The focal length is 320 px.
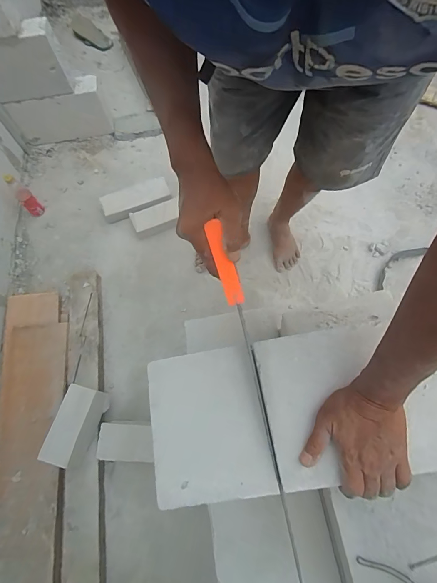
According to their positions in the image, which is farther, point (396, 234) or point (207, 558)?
point (396, 234)

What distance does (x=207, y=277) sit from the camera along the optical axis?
46.56 inches

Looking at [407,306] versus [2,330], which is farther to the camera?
[2,330]

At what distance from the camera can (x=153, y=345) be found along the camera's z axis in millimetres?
1092

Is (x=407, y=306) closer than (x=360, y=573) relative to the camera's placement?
Yes

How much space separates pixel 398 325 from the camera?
318 millimetres

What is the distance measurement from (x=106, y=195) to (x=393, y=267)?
1169mm

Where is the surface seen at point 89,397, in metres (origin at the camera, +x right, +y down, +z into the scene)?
(-0.369, 0.302, 0.906)

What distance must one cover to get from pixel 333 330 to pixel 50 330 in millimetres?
988

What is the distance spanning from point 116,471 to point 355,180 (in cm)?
105.9

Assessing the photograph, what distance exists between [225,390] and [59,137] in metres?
1.439

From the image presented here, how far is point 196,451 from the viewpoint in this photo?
17.54 inches

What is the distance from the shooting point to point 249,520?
22.06 inches

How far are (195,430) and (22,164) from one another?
58.45 inches

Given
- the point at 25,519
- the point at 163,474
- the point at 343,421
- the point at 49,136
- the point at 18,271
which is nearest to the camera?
the point at 343,421

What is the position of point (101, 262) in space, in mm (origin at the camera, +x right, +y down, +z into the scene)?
(-452, -112, 1219)

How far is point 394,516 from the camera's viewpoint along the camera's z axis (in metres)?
0.468

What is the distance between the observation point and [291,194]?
101.6 cm

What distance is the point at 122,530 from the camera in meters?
0.921

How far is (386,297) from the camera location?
45.82 inches

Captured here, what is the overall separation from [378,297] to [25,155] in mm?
1593

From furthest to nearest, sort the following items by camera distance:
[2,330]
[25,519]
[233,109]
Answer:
[2,330], [25,519], [233,109]

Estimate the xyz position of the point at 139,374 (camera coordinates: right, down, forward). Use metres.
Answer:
(-0.264, 0.280, 1.059)
